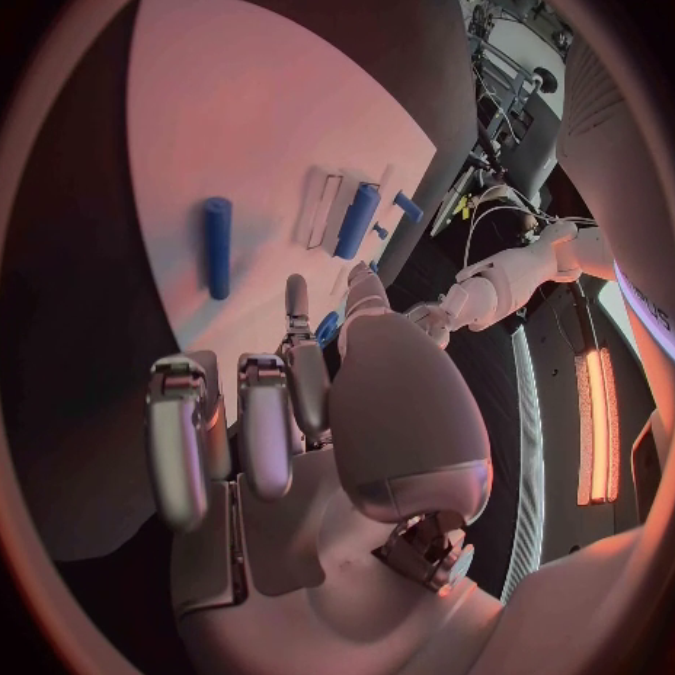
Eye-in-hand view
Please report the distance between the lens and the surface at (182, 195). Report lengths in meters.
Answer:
0.064 m
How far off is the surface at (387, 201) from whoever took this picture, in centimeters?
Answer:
22.8 cm
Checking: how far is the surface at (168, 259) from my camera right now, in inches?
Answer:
3.0 in
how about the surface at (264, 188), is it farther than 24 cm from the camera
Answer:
no
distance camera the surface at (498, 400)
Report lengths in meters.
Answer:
1.470 m
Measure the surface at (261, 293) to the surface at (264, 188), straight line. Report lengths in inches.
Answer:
3.1 in
